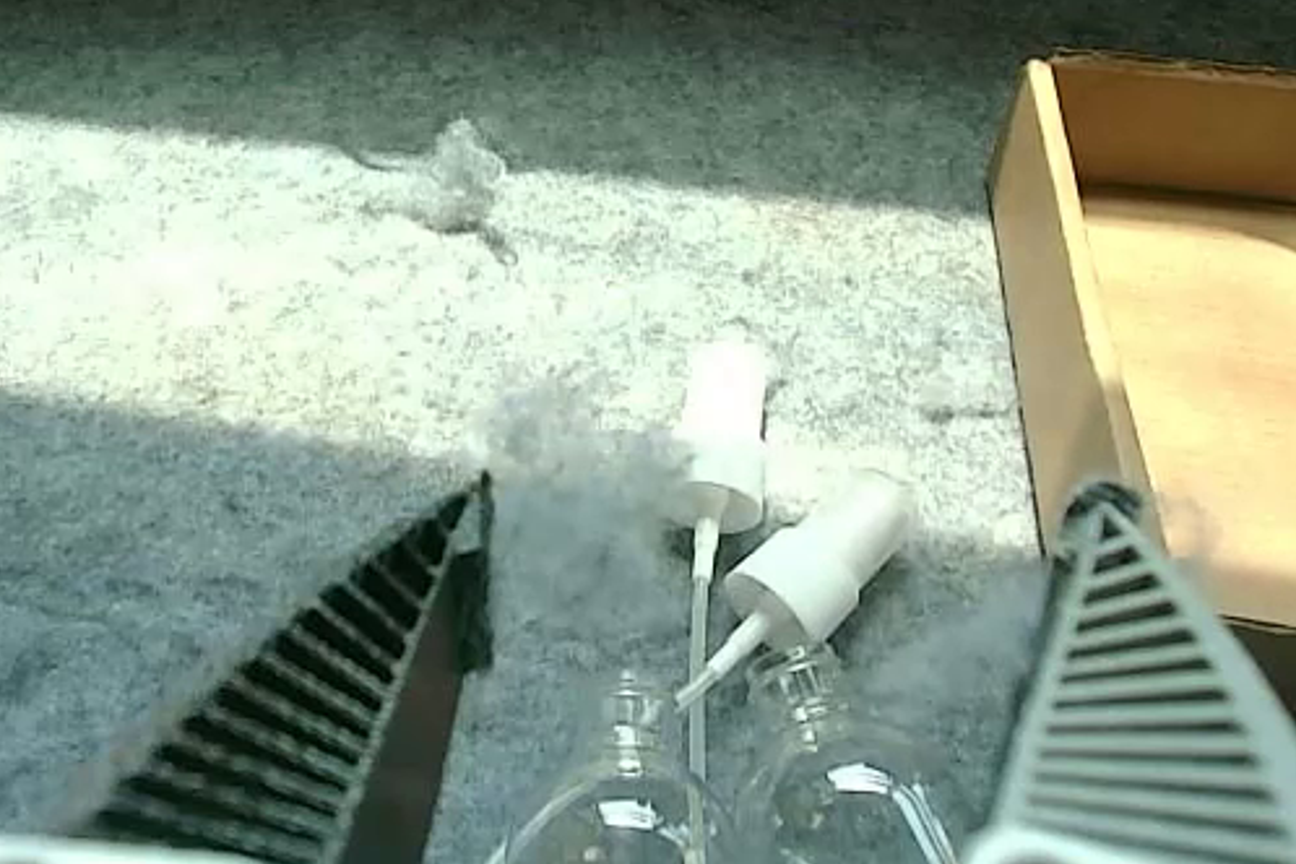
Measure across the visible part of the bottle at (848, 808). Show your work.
True size ≈ 3.9 cm
Endpoints: (737, 808), (953, 808)
Apparent size = 953 − 737 = 216 px
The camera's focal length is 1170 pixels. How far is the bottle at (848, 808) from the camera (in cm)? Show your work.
Depth = focal length × true size ÷ apparent size = 1170 × 3.9 ÷ 216 = 21.1 cm
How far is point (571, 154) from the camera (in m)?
0.332
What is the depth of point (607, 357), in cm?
29.1
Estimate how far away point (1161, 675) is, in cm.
9.1
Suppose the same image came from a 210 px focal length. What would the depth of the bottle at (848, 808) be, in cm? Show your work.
Depth = focal length × true size ÷ apparent size = 210 × 3.9 ÷ 216 = 3.8 cm
